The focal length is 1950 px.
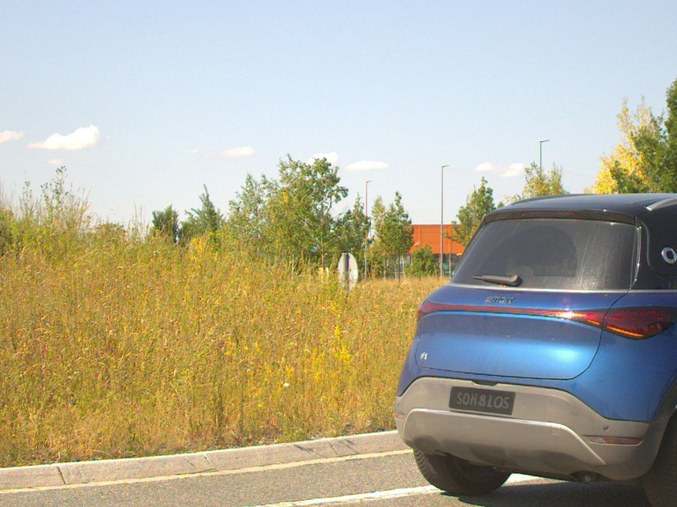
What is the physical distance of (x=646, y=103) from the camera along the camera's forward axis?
249 feet

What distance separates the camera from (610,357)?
8905 mm

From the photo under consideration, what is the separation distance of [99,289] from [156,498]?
7245 millimetres

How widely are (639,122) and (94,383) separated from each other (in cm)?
6437

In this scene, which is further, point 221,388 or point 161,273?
point 161,273

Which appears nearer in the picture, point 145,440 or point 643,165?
point 145,440

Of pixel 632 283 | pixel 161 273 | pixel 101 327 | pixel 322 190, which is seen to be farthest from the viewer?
pixel 322 190

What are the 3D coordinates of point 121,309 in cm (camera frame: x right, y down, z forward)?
(-181, 46, 1623)

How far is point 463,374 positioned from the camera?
924 cm

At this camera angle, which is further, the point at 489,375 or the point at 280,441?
the point at 280,441

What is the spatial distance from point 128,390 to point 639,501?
20.0 feet

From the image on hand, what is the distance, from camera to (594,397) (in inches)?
350

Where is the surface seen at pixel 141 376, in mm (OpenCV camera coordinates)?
(-1489, 929, 14760)

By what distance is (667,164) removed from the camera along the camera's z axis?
6507 centimetres

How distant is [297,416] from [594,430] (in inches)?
181

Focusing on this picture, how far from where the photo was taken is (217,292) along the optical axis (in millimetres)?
17760

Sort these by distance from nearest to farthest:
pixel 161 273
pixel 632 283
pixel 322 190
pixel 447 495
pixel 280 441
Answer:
1. pixel 632 283
2. pixel 447 495
3. pixel 280 441
4. pixel 161 273
5. pixel 322 190

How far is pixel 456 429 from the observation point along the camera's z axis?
9.48m

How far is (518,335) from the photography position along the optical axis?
908 centimetres

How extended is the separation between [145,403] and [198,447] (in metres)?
1.74

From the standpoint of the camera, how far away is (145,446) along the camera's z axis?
463 inches

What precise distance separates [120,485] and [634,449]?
11.1ft

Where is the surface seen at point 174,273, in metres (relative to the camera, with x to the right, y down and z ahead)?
(-1.68, 0.20, 19.98)
